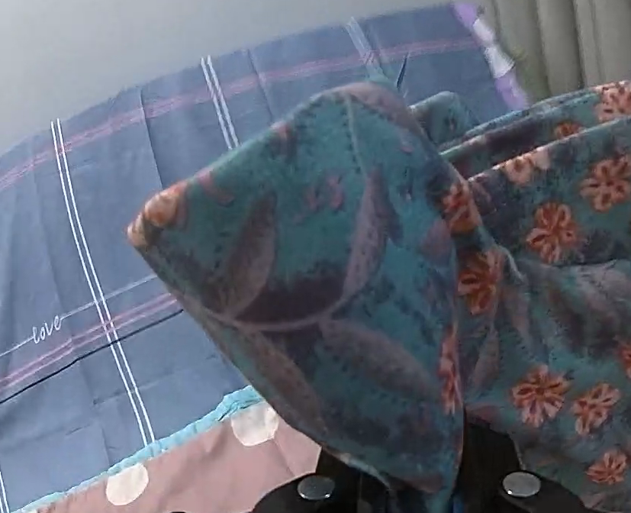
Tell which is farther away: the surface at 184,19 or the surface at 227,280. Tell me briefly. the surface at 184,19
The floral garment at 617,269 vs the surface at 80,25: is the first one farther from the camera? No
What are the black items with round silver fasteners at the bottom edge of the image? Parts of the gripper.
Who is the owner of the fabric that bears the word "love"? The photo does not show who owns that fabric.
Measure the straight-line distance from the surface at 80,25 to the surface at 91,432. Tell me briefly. I'd say 0.745 meters.
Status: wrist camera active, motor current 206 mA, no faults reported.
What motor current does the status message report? The reported motor current is 206 mA.
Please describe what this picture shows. A teal floral cloth is raised near a black gripper, with a blue checked fabric and a pinkish fabric with white dots lying behind it.
